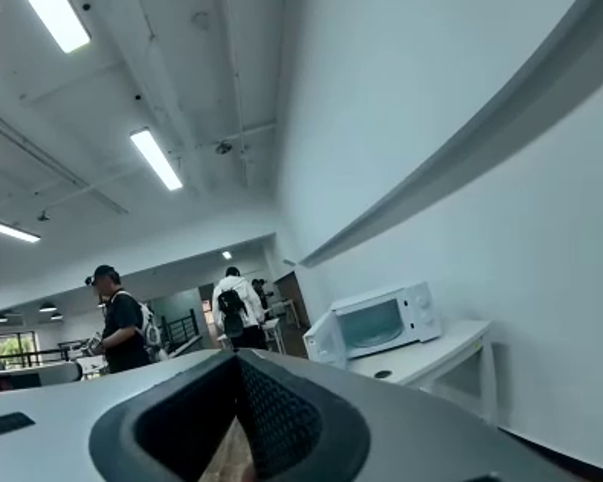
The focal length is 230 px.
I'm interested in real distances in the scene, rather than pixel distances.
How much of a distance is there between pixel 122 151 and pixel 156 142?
105.3 cm

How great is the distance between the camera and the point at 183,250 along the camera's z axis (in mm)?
3751

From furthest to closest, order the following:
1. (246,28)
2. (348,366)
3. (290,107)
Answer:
(290,107) → (246,28) → (348,366)

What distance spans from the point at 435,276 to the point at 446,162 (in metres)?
0.63

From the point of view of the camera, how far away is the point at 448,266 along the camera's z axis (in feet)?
3.94

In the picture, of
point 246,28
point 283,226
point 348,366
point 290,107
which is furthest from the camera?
point 283,226

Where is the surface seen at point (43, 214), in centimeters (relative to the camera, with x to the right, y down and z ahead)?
(-328.8, -33.8, 178.5)

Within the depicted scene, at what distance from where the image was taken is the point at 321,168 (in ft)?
6.55

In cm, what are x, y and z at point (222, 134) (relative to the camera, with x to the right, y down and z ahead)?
(-102.6, -145.9, 280.9)

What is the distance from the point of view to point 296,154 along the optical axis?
243.6 centimetres

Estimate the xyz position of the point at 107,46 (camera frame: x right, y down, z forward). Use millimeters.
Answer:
(-1486, -1660, 1088)

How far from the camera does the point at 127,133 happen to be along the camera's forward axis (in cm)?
206.7

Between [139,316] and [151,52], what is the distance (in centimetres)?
226.8

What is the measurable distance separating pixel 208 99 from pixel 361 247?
2250 millimetres

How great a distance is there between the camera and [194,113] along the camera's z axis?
2.28 m

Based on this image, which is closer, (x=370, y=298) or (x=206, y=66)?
(x=370, y=298)

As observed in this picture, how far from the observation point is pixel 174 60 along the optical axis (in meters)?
1.56

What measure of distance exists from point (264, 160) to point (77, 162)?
108.74 inches

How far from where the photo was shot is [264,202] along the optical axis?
4243mm

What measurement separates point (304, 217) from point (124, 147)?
2.52m

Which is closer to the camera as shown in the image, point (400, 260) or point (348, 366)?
point (348, 366)

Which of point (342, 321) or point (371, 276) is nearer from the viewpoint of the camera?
point (342, 321)

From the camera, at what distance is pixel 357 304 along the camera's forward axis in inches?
41.58
